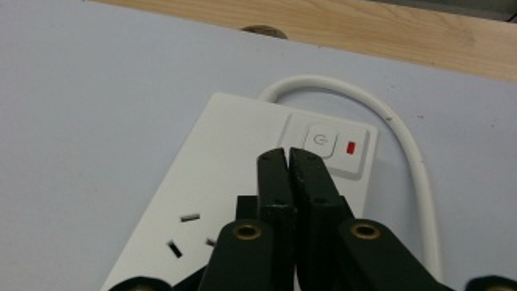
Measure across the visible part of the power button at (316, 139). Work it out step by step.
Real size ~ 1.3 cm
Edges: (307, 137), (334, 144)
Size in the image = sqrt((334 - 307)**2 + (144 - 137)**2) = 28 px
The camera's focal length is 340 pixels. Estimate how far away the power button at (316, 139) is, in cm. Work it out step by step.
Depth = focal length * real size / size in the image = 340 * 1.3 / 28 = 15.8 cm
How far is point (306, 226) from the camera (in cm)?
7.6
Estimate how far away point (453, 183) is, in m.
0.17
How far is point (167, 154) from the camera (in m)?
0.19
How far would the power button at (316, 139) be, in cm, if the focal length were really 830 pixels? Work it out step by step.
Depth = focal length * real size / size in the image = 830 * 1.3 / 28 = 38.5 cm
